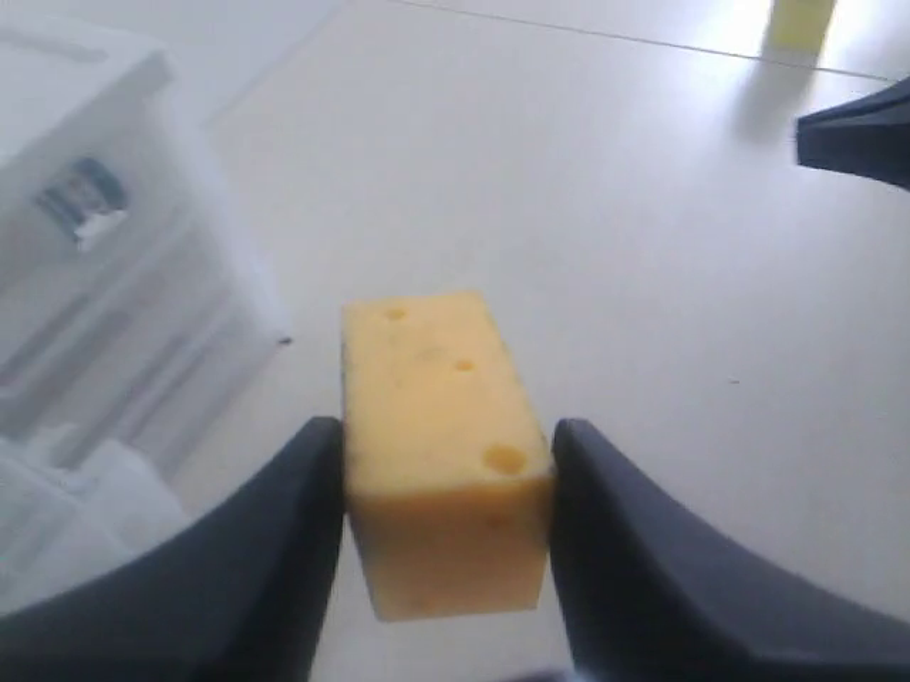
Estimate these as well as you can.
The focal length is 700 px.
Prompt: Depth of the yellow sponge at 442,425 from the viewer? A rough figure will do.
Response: 0.12 m.

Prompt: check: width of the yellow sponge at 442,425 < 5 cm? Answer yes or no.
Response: Yes.

